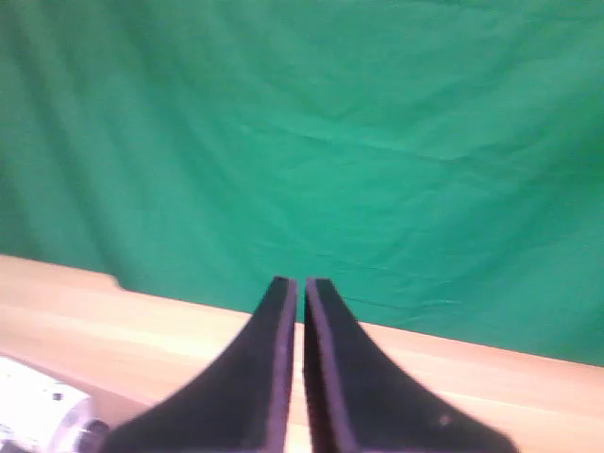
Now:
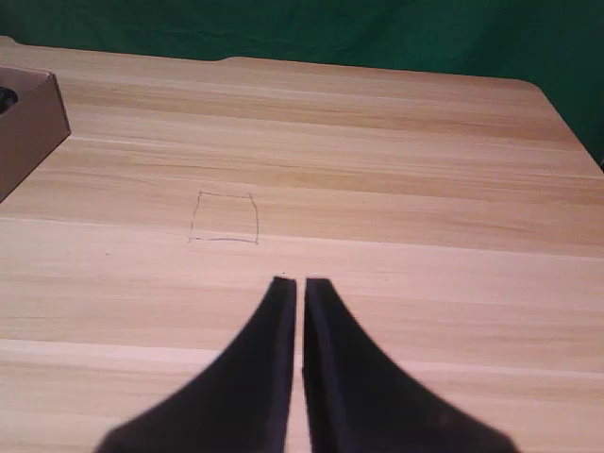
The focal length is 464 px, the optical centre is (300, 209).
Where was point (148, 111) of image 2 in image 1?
hidden
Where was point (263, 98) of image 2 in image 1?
hidden
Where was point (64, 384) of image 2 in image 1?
out of view
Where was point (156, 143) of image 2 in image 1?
out of view
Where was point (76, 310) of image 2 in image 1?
out of view
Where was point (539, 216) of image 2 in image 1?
out of view
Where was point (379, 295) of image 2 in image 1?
out of view
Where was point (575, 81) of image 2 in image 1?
out of view
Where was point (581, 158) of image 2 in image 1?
out of view
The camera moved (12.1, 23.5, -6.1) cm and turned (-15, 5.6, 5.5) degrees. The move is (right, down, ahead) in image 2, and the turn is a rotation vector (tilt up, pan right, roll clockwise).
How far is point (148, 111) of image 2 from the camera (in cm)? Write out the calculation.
Match in image 1: hidden, so can't triangulate
Depth by eye ≈ 63.2 cm
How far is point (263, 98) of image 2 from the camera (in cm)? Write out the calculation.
Match in image 1: hidden, so can't triangulate
Depth by eye ≈ 68.5 cm
